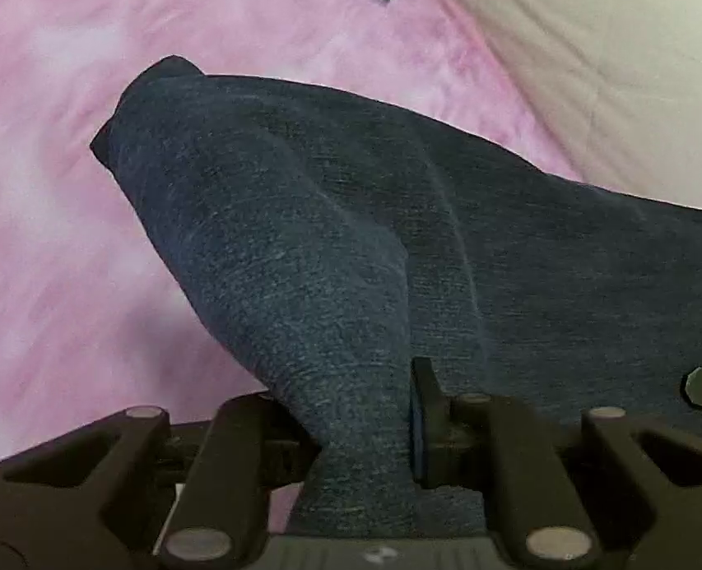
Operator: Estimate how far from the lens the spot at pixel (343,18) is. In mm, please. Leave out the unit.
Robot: 585
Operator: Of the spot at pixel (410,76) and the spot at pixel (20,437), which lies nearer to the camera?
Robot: spot at pixel (20,437)
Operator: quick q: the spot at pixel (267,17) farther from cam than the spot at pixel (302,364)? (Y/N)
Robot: Y
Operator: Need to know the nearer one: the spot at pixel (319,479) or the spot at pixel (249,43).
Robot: spot at pixel (319,479)
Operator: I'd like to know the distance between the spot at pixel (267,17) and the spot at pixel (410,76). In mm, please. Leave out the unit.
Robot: 165
